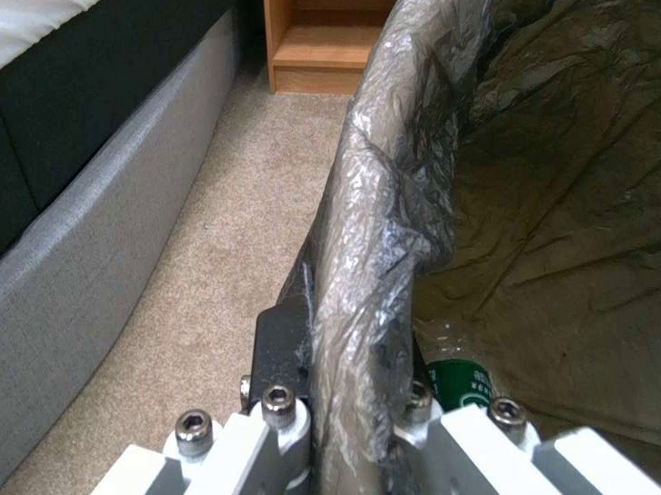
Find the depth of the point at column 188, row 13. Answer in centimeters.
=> 73.9 cm
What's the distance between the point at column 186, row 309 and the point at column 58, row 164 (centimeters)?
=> 21.9 cm
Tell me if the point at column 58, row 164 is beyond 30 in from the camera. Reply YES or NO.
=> NO
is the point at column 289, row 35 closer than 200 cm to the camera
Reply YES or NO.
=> YES
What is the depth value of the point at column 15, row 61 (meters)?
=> 0.416 m
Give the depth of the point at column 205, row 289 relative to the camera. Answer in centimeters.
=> 64.2 cm
